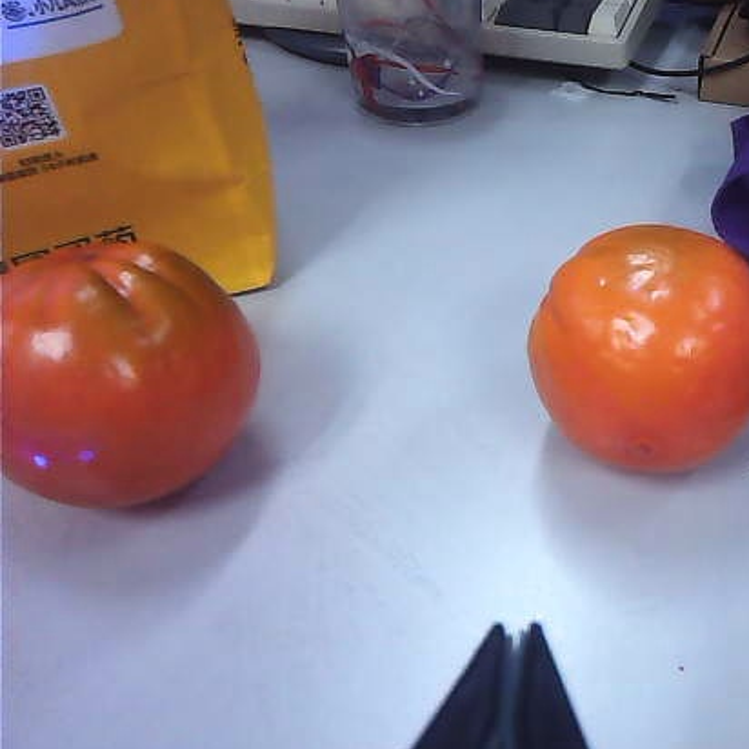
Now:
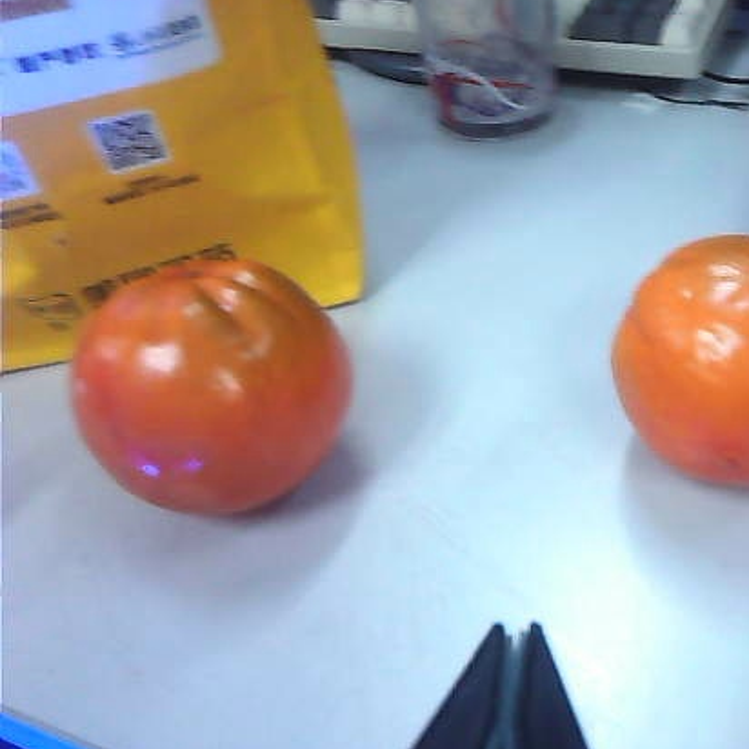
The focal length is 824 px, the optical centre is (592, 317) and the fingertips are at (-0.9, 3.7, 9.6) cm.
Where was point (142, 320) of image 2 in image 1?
[31, 305]
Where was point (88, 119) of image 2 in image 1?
out of view
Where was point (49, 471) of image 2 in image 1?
out of view
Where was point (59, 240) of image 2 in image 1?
out of view
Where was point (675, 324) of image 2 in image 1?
[591, 312]
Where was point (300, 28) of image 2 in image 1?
[211, 4]
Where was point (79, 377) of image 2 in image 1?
out of view
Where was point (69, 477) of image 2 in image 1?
out of view
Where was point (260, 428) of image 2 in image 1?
[158, 417]
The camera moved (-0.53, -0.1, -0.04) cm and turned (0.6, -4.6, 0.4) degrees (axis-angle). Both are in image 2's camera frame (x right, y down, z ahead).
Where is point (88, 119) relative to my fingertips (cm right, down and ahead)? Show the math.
Same point in image 1: out of view, so can't triangulate
Estimated depth ≈ 26.2 cm
Right of the camera = (x − centre x) × depth ÷ focal length = (88 − 592) × 26.2 ÷ 824 = -16.0 cm
Down from the camera = (y − centre y) × depth ÷ focal length = (119 − 317) × 26.2 ÷ 824 = -6.3 cm
Offset = (right, down, depth) − fingertips = (-16.0, -6.3, 26.2) − (-0.9, 3.7, 9.6) = (-15.1, -10.0, 16.6) cm
Between the fingers? no
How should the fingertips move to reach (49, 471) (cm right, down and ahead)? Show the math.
Same point in image 1: out of view, so can't triangulate
Estimated depth ≈ 28.3 cm
Right of the camera = (x − centre x) × depth ÷ focal length = (49 − 592) × 28.3 ÷ 824 = -18.6 cm
Down from the camera = (y − centre y) × depth ÷ focal length = (471 − 317) × 28.3 ÷ 824 = 5.3 cm
Offset = (right, down, depth) − fingertips = (-18.6, 5.3, 28.3) − (-0.9, 3.7, 9.6) = (-17.7, 1.6, 18.7) cm
Between the fingers? no
